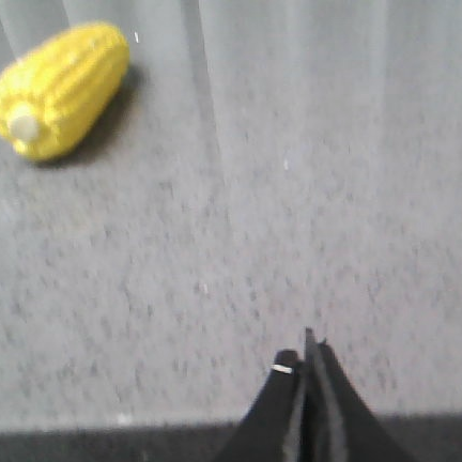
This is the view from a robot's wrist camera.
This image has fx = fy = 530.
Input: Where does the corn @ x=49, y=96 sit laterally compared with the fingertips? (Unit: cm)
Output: Left: 13.6 centimeters.
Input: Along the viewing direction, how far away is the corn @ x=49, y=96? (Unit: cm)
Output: 28.1 centimeters.
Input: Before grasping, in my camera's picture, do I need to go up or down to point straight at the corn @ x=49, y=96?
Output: Up.
